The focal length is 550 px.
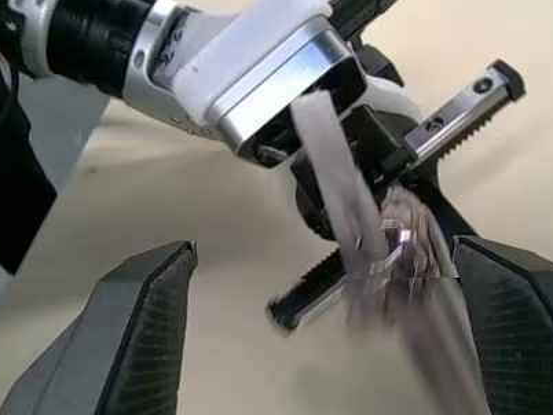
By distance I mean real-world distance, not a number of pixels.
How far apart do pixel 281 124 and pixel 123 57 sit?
142 millimetres

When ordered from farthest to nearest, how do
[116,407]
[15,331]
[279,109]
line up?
[15,331] > [279,109] > [116,407]

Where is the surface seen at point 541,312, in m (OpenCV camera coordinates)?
(0.035, 0.014, 0.069)

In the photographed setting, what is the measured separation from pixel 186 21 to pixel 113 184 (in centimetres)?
9.8

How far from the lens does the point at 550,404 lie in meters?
0.066

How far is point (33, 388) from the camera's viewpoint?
6.3cm

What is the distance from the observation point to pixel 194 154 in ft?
1.053

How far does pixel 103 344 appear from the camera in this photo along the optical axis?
0.220 ft

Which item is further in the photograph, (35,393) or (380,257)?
(380,257)

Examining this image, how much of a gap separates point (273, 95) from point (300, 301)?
0.085 metres

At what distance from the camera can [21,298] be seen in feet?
0.809

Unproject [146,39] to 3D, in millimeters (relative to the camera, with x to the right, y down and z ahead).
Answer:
(-62, -80, 261)

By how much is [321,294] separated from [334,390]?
0.122 feet

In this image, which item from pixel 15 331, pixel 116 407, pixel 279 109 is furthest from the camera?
pixel 15 331

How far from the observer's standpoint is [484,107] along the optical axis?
178mm

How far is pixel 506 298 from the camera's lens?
80 mm

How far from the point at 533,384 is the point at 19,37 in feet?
0.880

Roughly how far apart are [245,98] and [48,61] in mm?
164

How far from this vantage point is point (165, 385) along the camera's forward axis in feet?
0.259

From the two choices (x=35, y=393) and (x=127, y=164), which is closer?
(x=35, y=393)

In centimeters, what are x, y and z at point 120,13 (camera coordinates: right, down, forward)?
(-7.4, -9.3, 26.2)

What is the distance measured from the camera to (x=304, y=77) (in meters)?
0.147

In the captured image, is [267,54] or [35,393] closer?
[35,393]
